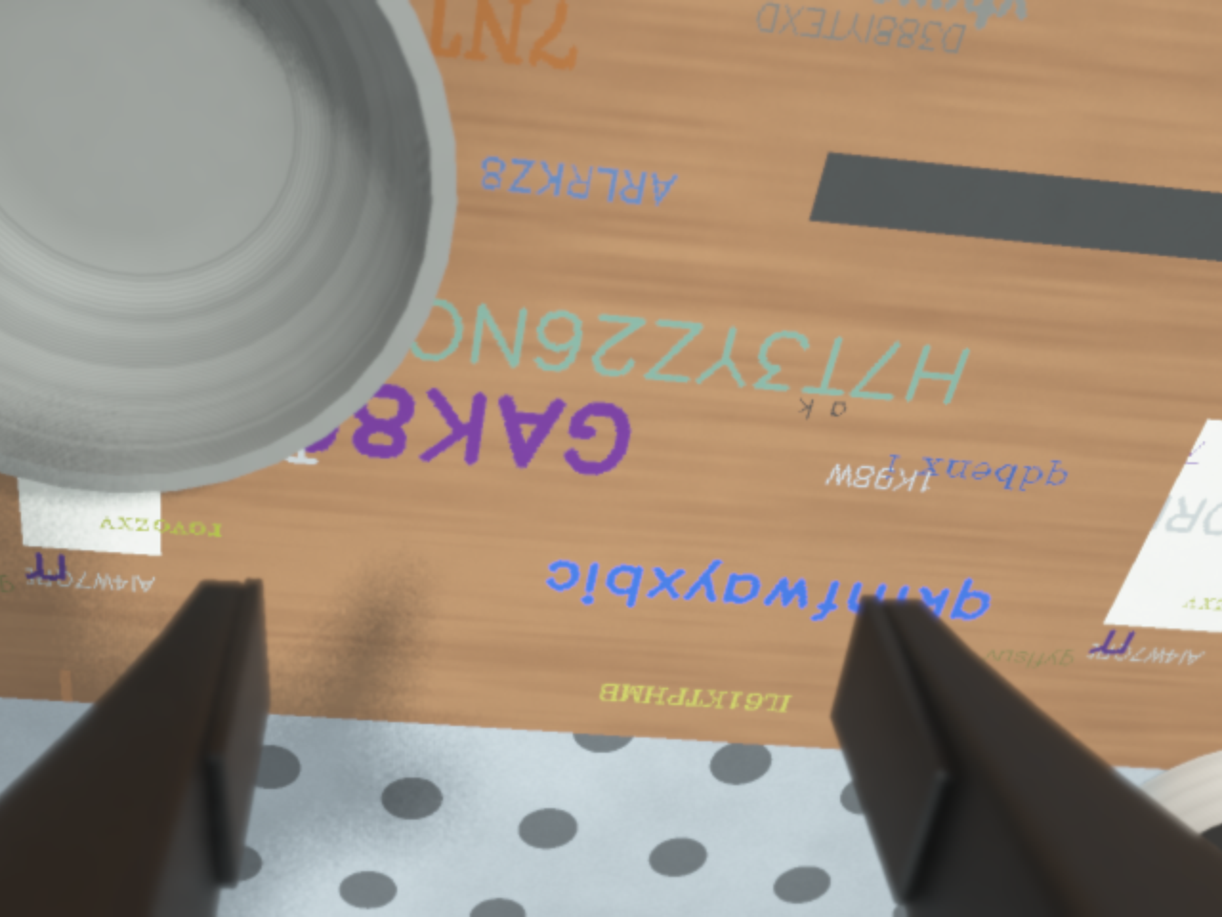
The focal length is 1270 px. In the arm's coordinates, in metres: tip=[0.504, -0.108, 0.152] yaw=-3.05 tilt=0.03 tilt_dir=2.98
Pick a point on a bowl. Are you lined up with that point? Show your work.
Bowl: pixel (86, 216)
Spot straight below the gripper: (491, 198)
Gap right in the image ~ -0.058 m
Gap up in the image ~ -0.003 m
Image right, in the arm's axes = (cos(yaw), sin(yaw)) = (cos(-3.05), sin(-3.05)) = (-0.996, -0.091)
Image up, in the arm's axes = (-sin(yaw), cos(yaw)) = (0.091, -0.996)
Move = gap right * image right + gap up * image up = -0.058 * (-0.996, -0.091) + (-0.003) * (0.091, -0.996) = (0.057, 0.008) m
New position = tip + move = (0.504, -0.108) + (0.057, 0.008) = (0.561, -0.100) m
Length of the move = sqrt(0.057**2 + 0.008**2) = 0.058 m
Lined up (within 0.02 m)? 0.058 >= 0.02, so no
